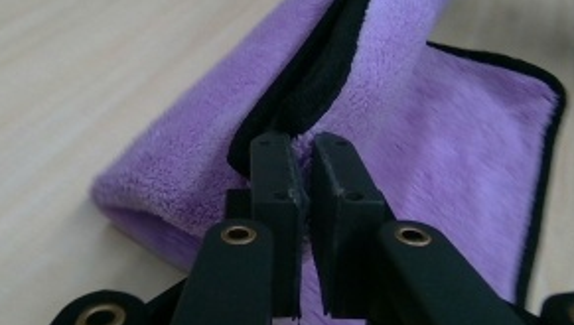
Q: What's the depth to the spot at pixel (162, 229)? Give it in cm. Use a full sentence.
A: The distance from the camera to the spot at pixel (162, 229) is 16.1 centimetres.
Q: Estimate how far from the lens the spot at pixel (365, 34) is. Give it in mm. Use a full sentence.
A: Looking through the camera, the spot at pixel (365, 34) is about 169 millimetres away.
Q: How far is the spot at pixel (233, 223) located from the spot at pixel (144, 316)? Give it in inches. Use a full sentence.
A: Measured in 3D, the distance from the spot at pixel (233, 223) to the spot at pixel (144, 316) is 0.8 inches.
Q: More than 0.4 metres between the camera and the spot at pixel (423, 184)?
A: no
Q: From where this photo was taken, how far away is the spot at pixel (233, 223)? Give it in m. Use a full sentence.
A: The camera sees the spot at pixel (233, 223) at a depth of 0.073 metres.
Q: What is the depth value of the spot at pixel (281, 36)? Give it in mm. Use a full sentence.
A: The spot at pixel (281, 36) lies at roughly 173 millimetres from the camera.
